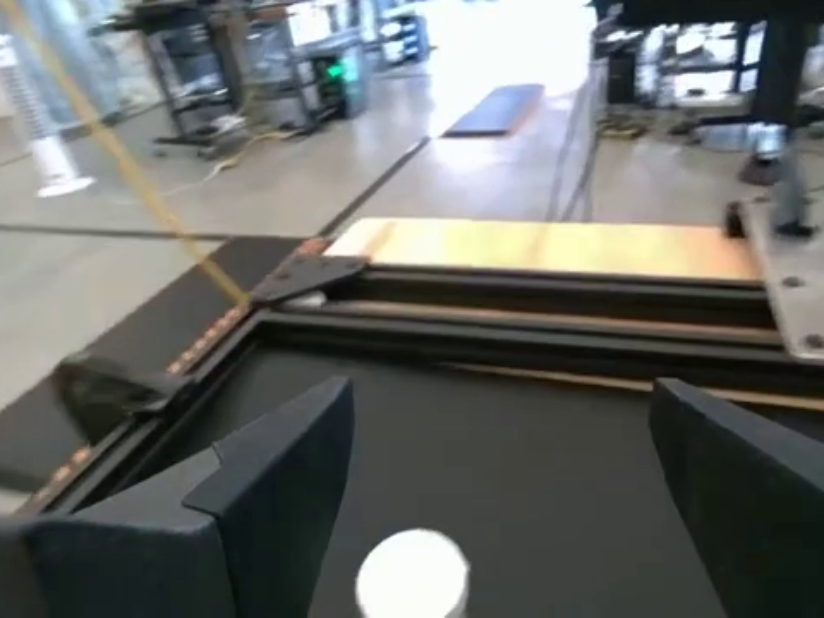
Question: How far should the hand move laterally to line up with the lone medicine bottle at x=412, y=575?
Answer: Around 1.9 centimeters to the left.

